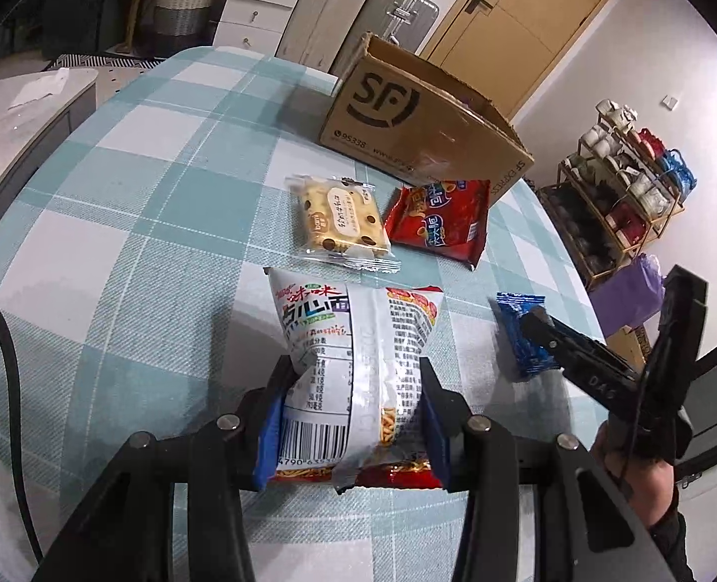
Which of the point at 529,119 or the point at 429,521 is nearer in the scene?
the point at 429,521

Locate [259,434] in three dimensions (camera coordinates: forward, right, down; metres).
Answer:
(0.070, -0.025, 0.037)

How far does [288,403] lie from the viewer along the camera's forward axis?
0.09 metres

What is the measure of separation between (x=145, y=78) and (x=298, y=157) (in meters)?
0.26

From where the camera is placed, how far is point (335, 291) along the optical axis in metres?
0.11

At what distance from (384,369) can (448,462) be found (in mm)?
39

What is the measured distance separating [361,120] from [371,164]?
58 mm

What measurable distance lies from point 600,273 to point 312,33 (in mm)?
2442

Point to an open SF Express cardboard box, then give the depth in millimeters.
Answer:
(413,120), 288 millimeters

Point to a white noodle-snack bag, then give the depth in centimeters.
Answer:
(358, 351), 9.8 centimeters

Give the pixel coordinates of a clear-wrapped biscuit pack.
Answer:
(340,220)

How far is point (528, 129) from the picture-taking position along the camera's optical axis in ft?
9.18

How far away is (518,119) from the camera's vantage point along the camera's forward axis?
294.3cm

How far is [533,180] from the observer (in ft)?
8.67

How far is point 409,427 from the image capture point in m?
0.09

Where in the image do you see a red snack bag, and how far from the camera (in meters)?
(443, 218), 0.270 meters

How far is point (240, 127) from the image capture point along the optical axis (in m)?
0.28

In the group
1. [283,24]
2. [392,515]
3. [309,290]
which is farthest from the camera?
[283,24]

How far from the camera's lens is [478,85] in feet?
8.54

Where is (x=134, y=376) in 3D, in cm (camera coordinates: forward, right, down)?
(12.9, -12.0, 4.6)

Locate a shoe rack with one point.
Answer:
(628, 170)

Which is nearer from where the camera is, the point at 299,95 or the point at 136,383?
the point at 136,383
